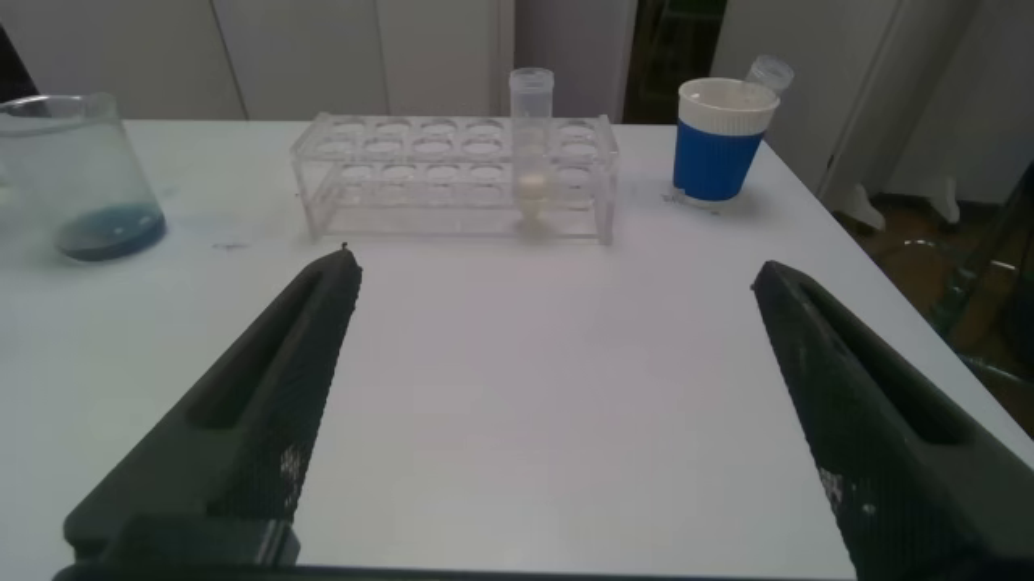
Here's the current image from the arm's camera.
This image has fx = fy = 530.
1. What size is the blue cup along its longest edge? Answer in mm. Leave out the unit.
103
2. Would a 80 millimetres slot accommodate the blue cup widthwise?
yes
